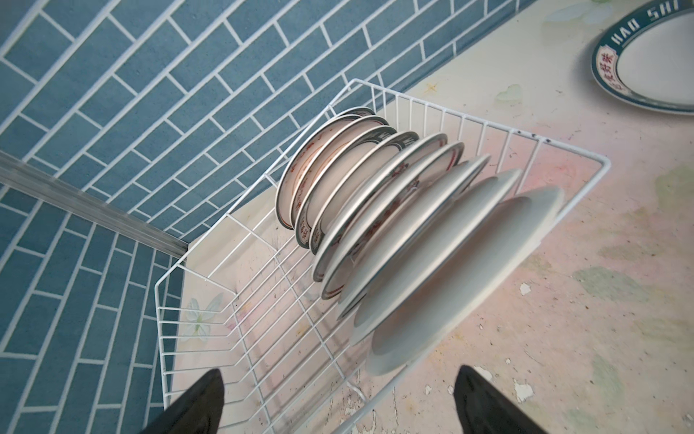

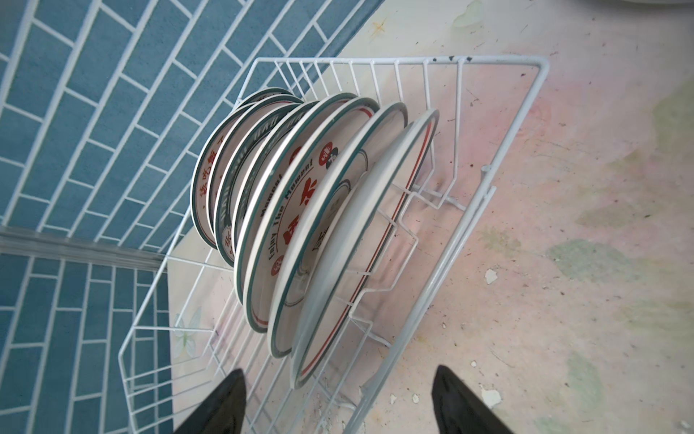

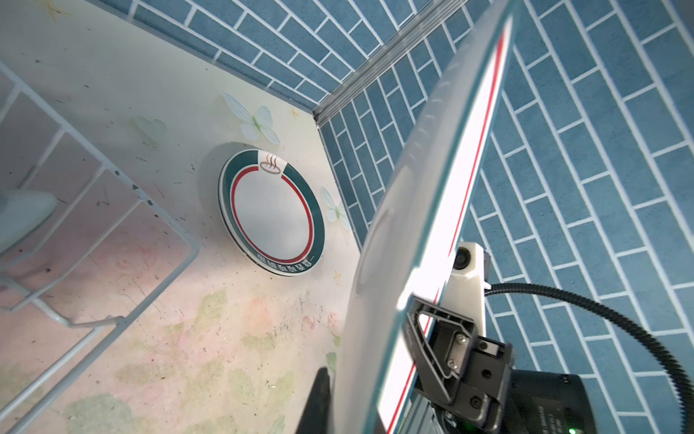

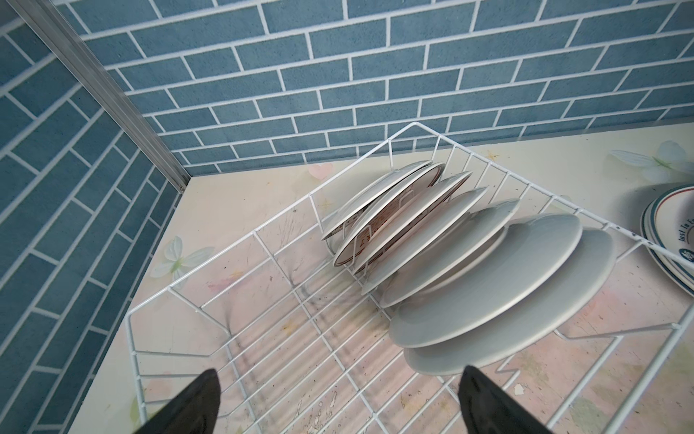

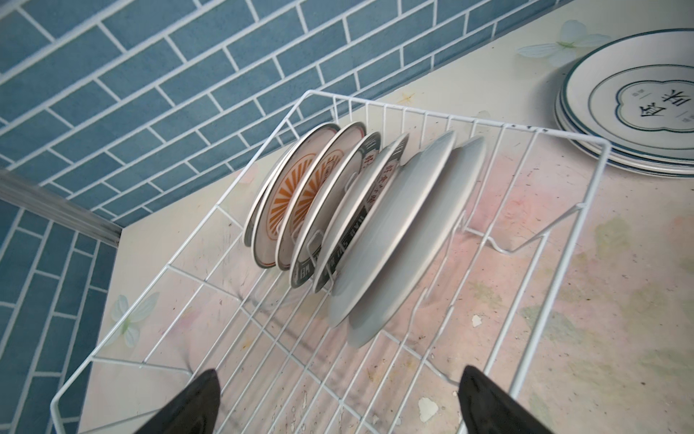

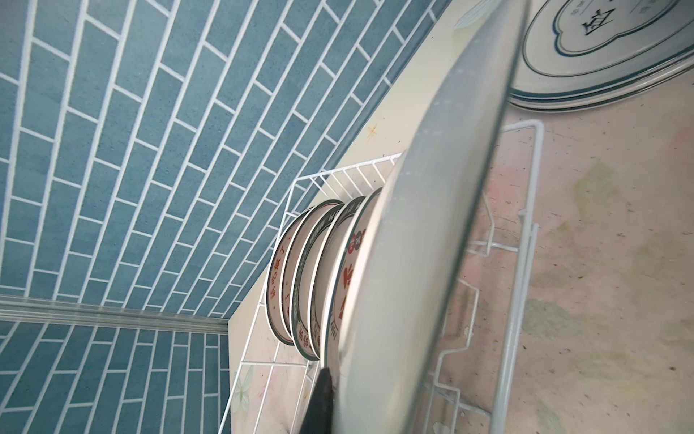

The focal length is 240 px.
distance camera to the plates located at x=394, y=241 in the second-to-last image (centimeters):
14.4
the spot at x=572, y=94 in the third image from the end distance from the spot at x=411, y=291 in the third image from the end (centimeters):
51.4
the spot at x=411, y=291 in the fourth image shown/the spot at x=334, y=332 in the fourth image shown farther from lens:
spot at x=334, y=332 in the fourth image shown
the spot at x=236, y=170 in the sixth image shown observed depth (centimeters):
50.9
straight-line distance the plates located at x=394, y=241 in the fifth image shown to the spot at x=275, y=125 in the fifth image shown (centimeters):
43.5
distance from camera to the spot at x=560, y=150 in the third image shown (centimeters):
43.8
